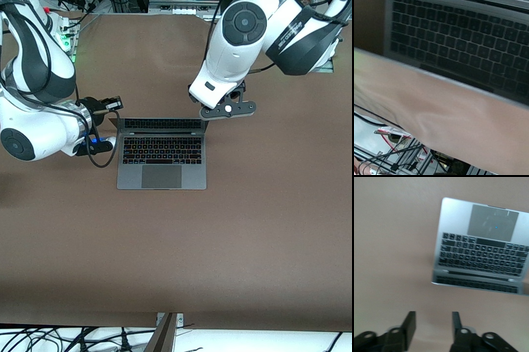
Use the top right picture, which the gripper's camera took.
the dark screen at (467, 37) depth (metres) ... 0.263
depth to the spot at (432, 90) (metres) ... 0.595
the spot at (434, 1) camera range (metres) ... 0.369
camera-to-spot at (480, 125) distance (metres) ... 0.594
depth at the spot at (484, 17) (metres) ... 0.324
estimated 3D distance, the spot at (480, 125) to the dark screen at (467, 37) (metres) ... 0.366
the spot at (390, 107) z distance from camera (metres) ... 0.771
